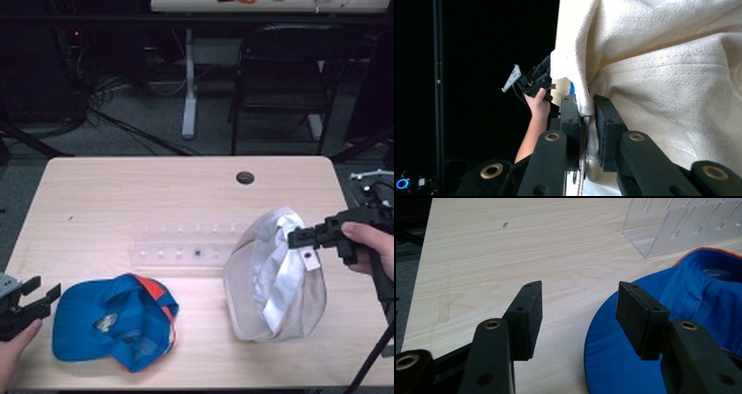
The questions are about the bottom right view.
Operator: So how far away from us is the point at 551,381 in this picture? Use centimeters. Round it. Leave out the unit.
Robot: 15
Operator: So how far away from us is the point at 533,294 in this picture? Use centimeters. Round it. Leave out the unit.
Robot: 9
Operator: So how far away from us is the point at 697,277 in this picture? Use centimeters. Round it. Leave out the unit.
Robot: 17
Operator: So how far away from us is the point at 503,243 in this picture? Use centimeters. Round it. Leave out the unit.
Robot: 25
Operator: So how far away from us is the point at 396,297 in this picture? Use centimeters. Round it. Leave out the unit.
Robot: 92
